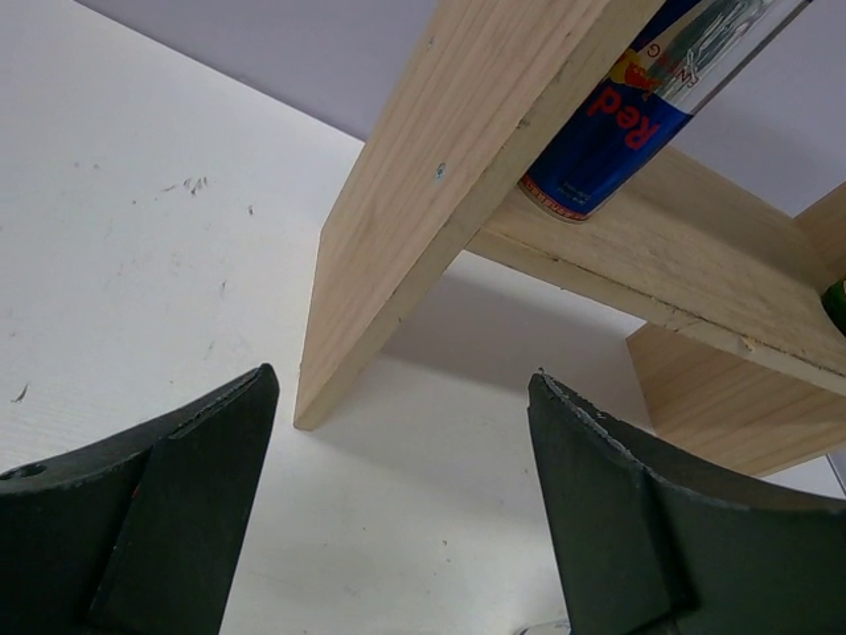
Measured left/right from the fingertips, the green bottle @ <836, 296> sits 30.2 cm to the right.
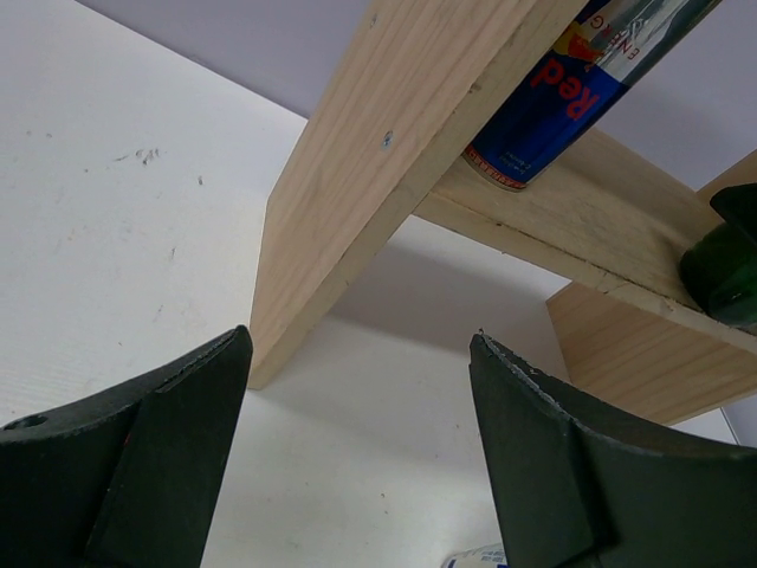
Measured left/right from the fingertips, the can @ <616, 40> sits 9.9 cm to the right.
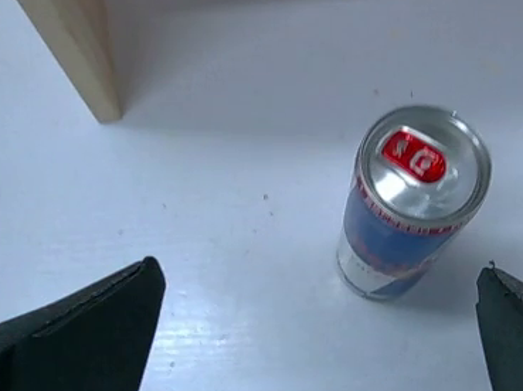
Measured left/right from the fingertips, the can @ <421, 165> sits 3.6 cm to the right.
